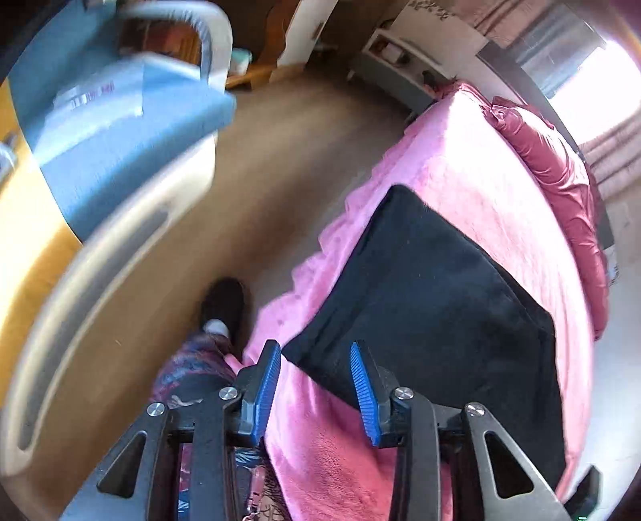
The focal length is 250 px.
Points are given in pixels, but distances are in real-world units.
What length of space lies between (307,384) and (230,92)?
1.153 metres

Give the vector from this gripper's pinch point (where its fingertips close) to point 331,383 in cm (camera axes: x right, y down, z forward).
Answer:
(1.1, 2.9, 1.3)

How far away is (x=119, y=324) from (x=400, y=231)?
61.4 cm

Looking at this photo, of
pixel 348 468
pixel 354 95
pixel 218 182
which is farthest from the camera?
pixel 354 95

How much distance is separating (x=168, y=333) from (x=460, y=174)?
2.168 feet

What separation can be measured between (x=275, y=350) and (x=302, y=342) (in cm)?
5.0

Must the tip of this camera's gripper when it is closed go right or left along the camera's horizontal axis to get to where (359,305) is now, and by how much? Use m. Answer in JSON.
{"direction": "right", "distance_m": 0.031}

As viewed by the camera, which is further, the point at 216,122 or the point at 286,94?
the point at 286,94

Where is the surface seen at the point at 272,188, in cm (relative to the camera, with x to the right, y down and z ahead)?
(-12.9, -27.8, 70.9)

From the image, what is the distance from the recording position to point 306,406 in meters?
0.145

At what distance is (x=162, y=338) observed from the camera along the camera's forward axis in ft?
1.591

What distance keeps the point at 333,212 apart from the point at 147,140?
22.90 inches

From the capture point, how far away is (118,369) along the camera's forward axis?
16.50 inches

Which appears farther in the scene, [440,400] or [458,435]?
[440,400]

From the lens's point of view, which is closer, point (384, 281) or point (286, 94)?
point (384, 281)

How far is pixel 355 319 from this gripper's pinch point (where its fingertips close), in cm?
4.6

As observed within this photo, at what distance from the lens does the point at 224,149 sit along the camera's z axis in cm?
69.4

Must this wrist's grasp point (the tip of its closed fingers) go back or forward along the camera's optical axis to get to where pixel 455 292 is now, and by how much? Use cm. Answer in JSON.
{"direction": "forward", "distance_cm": 4.9}

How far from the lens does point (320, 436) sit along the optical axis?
13.4 centimetres

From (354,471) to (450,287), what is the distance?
15.4cm

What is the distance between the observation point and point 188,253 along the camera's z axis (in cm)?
56.4

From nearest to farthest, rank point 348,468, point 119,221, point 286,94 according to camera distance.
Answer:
1. point 348,468
2. point 119,221
3. point 286,94

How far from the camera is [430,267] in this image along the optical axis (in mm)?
184

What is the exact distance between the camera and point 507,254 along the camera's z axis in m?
0.279

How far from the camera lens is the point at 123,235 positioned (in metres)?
0.336

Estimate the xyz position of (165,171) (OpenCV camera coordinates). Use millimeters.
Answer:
(-266, -192, 350)

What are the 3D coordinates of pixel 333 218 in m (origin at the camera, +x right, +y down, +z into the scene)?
(0.056, -0.189, 0.749)
